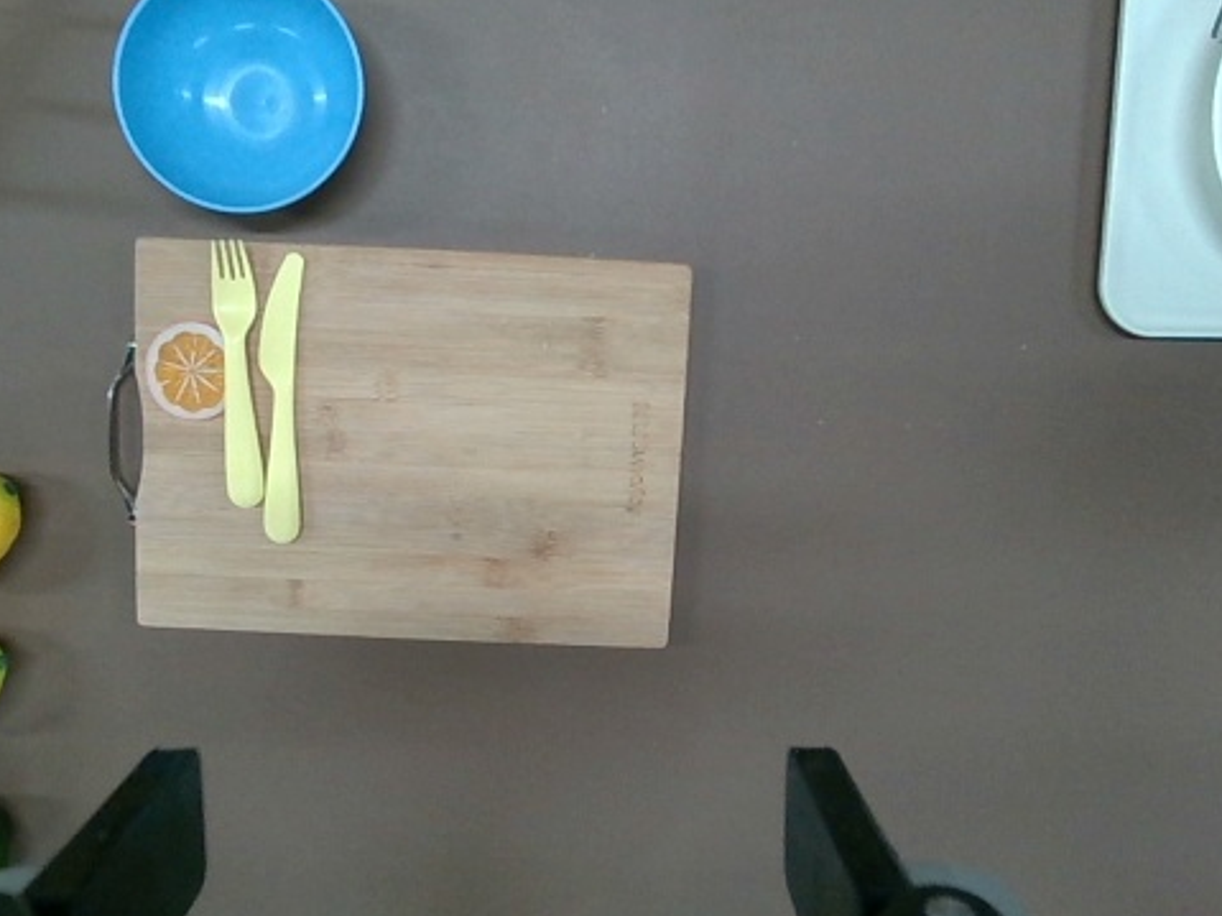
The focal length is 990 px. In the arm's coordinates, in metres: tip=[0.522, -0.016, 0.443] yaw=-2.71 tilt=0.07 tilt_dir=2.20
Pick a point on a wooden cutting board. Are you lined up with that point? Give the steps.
Wooden cutting board: pixel (491, 399)
Where the gripper would land: (532, 388)
Error right in the picture ~ -0.025 m
Error up in the picture ~ -0.006 m
Picture right, in the arm's axes = (cos(yaw), sin(yaw)) = (cos(-2.71), sin(-2.71)) = (-0.908, -0.418)
Picture up, in the arm's axes = (-sin(yaw), cos(yaw)) = (0.418, -0.908)
Move = error right * picture right + error up * picture up = -0.025 * (-0.908, -0.418) + (-0.006) * (0.418, -0.908) = (0.020, 0.016) m
Target = tip + move = (0.522, -0.016) + (0.020, 0.016) = (0.542, 0.000) m
Length of the move = sqrt(0.020**2 + 0.016**2) = 0.026 m
Lined up (within 0.02 m)? 0.026 >= 0.02, so no
